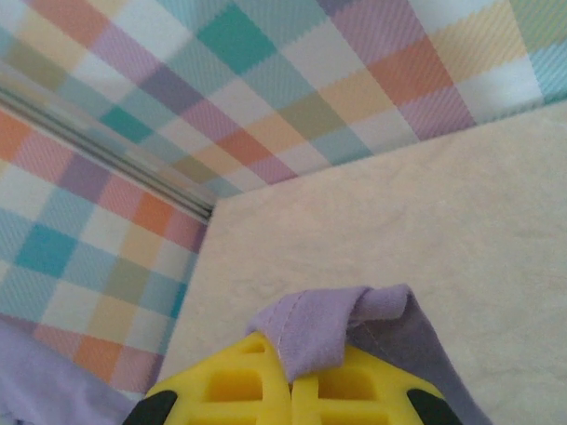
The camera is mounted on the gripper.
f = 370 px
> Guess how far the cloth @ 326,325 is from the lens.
7.5 cm
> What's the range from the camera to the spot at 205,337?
73.1 cm
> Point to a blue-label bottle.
blue-label bottle not visible
